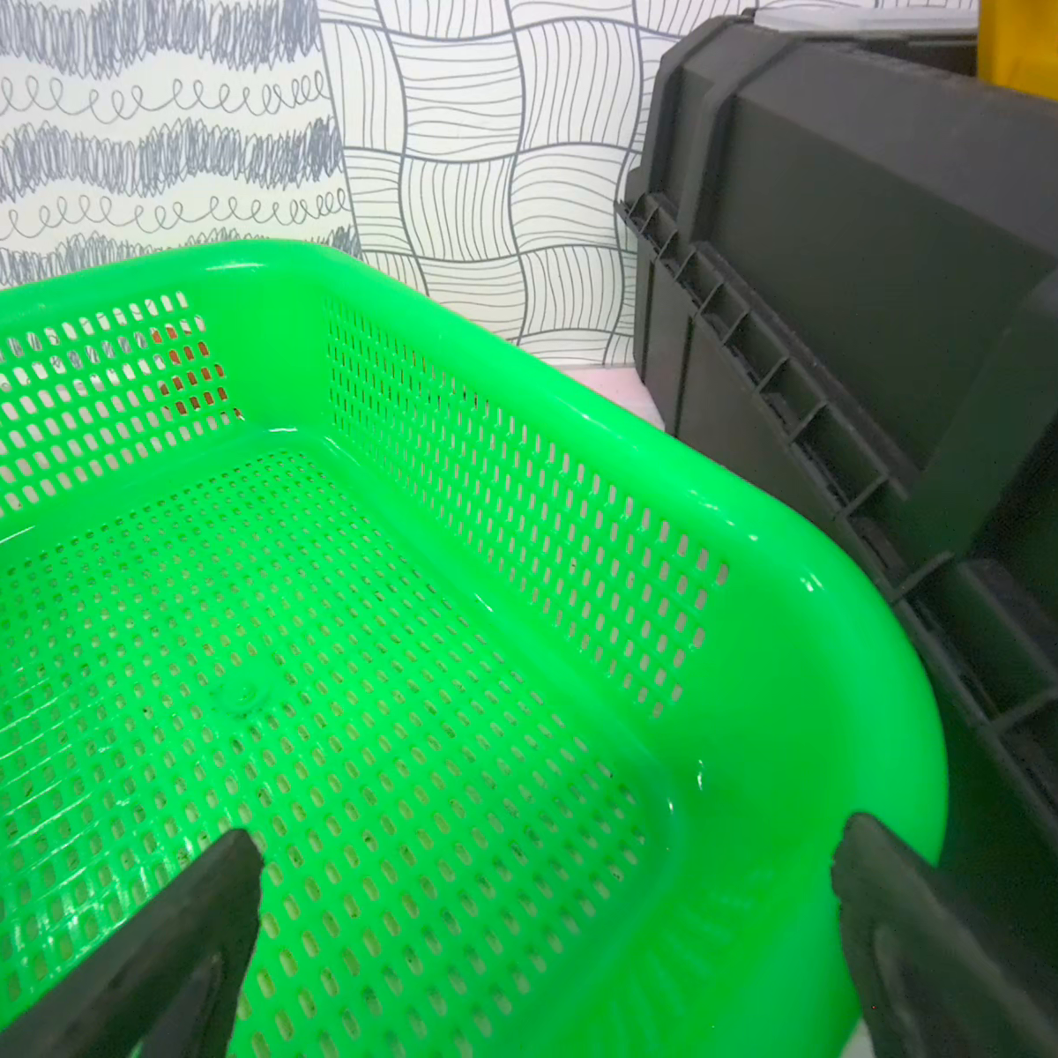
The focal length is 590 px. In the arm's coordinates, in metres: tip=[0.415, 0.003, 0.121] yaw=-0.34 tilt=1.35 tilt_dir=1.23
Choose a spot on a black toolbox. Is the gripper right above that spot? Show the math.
Black toolbox: pixel (1019, 324)
Spot straight below the gripper: (539, 1034)
Offset right in the picture ≈ 0.090 m
Offset up in the picture ≈ 0.067 m
Picture right, in the arm's axes = (cos(yaw), sin(yaw)) = (cos(-0.34), sin(-0.34)) = (0.943, -0.333)
Picture up, in the arm's axes = (-sin(yaw), cos(yaw)) = (0.333, 0.943)
Move = offset right × picture right + offset up × picture up = 0.090 × (0.943, -0.333) + 0.067 × (0.333, 0.943) = (0.107, 0.033) m
New position = tip + move = (0.415, 0.003) + (0.107, 0.033) = (0.522, 0.036) m
Length of the move = √(0.107² + 0.033²) = 0.112 m
Lined up (within 0.02 m)? 0.112 ≥ 0.02, so no
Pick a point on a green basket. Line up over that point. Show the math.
Green basket: pixel (173, 548)
Spot straight below the gripper: (539, 1034)
Offset right in the picture ≈ -0.180 m
Offset up in the picture ≈ 0.170 m
Picture right, in the arm's axes = (cos(yaw), sin(yaw)) = (cos(-0.34), sin(-0.34)) = (0.943, -0.333)
Picture up, in the arm's axes = (-sin(yaw), cos(yaw)) = (0.333, 0.943)
Move = offset right × picture right + offset up × picture up = -0.180 × (0.943, -0.333) + 0.170 × (0.333, 0.943) = (-0.113, 0.220) m
New position = tip + move = (0.415, 0.003) + (-0.113, 0.220) = (0.302, 0.223) m
Length of the move = √((-0.113)² + 0.220²) = 0.247 m
Lined up before the move (within 0.02 m)? 0.247 ≥ 0.02, so no
